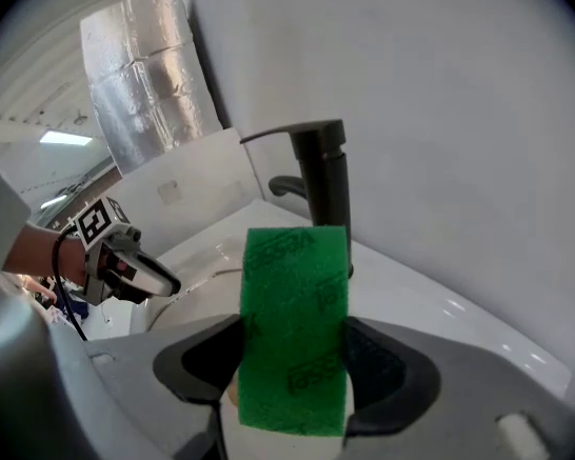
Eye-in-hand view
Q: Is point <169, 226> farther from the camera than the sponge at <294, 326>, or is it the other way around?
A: point <169, 226>
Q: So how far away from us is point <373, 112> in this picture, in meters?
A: roughly 0.138 meters
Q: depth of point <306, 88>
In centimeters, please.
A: roughly 19.0 centimeters
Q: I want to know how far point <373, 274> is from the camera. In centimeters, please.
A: roughly 18.6 centimeters
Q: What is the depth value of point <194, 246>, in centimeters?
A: roughly 38.2 centimeters
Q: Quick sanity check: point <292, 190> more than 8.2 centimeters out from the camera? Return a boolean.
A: true
